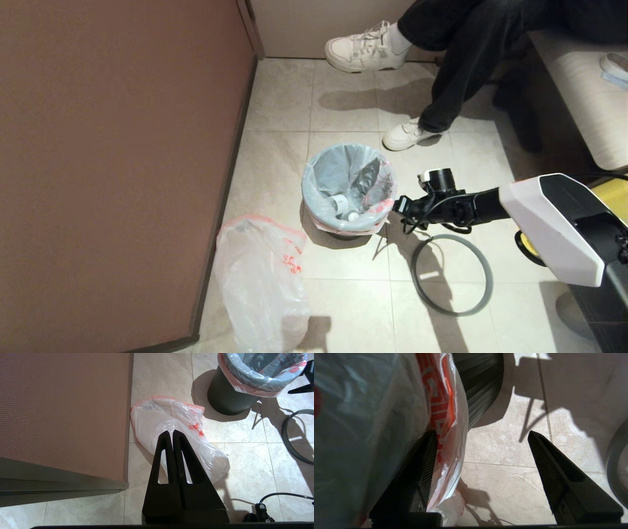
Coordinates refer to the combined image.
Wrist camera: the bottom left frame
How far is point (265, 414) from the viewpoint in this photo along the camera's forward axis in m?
0.75

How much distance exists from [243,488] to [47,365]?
71.8 cm

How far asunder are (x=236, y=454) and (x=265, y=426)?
0.663 ft

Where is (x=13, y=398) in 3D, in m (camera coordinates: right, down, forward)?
(-0.153, -0.047, 0.171)

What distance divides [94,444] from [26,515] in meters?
0.53

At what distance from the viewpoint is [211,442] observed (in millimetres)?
702

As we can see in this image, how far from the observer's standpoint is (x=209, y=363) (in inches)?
32.88

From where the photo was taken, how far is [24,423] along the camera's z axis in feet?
0.60

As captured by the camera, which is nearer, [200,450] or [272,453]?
[200,450]

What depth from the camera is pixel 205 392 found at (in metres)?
0.78

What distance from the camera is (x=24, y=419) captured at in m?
0.18

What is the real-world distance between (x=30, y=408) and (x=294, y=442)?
3.015 feet

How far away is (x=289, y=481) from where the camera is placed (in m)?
0.66

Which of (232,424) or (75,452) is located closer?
(75,452)

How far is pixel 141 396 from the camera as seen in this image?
764 mm

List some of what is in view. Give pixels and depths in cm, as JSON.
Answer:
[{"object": "bin", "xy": [225, 399], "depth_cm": 63.3}]

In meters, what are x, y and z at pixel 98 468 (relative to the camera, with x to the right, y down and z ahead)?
(-0.134, 0.057, 0.367)
